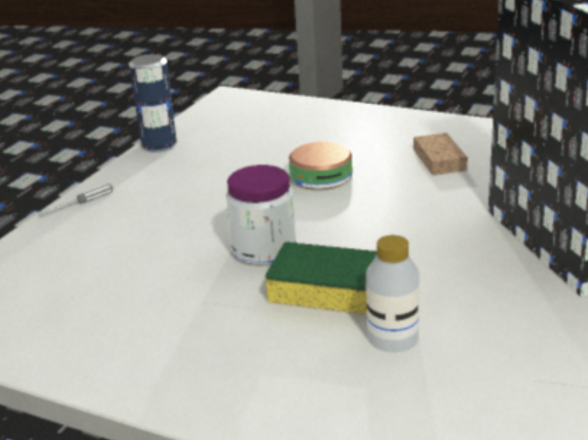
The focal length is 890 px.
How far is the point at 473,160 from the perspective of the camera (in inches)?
48.01

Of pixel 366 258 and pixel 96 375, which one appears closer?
pixel 96 375

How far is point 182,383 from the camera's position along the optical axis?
840mm

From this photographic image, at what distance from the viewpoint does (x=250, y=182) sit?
98.6 centimetres

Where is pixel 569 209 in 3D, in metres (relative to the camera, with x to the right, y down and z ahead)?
(0.281, -0.010, 0.911)

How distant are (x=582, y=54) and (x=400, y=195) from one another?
358 millimetres

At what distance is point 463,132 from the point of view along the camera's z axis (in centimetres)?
130.5

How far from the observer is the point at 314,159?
1170 mm

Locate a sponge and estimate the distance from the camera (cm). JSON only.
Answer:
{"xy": [320, 277], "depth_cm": 92.1}

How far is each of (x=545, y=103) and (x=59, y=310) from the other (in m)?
0.55

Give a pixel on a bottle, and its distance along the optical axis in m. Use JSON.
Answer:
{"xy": [393, 296], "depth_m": 0.831}

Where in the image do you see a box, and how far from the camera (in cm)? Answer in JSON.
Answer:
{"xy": [572, 123], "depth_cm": 87.5}

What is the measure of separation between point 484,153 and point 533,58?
1.069 feet

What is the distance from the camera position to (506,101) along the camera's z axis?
3.262 feet

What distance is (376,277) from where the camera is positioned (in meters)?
0.83

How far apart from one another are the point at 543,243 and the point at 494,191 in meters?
0.11

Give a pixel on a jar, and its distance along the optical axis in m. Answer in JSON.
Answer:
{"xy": [260, 212], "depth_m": 0.975}

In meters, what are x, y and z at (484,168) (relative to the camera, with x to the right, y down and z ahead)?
(0.255, -0.070, 1.198)

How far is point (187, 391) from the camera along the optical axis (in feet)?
2.72
